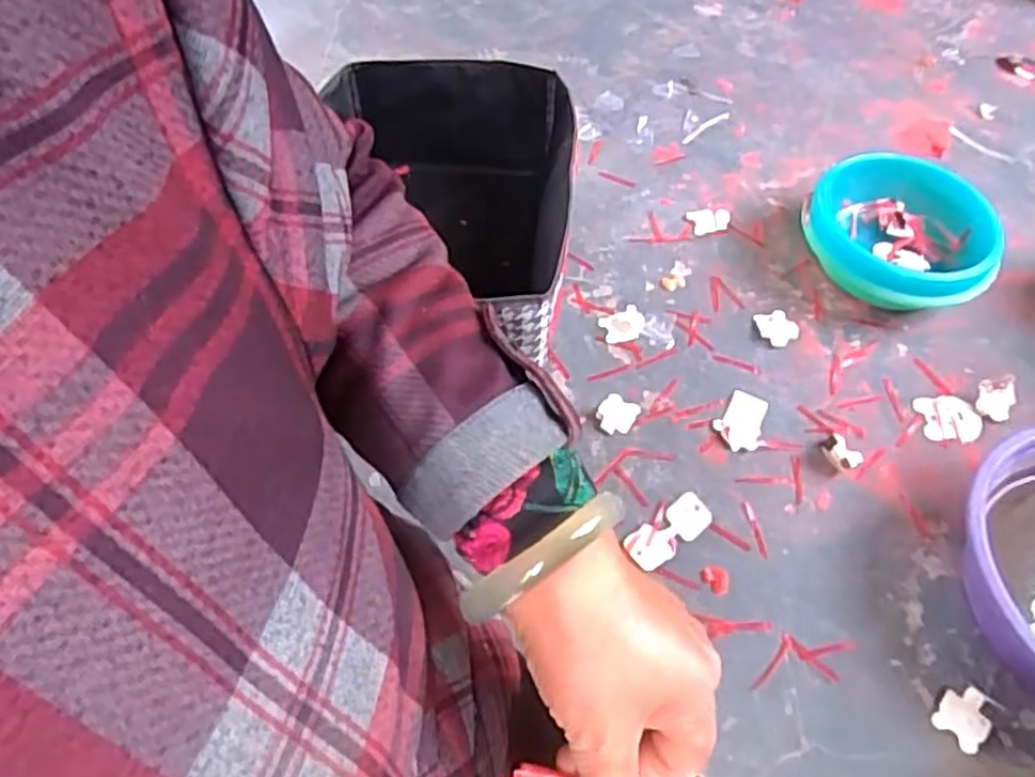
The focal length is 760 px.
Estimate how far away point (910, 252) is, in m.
0.96
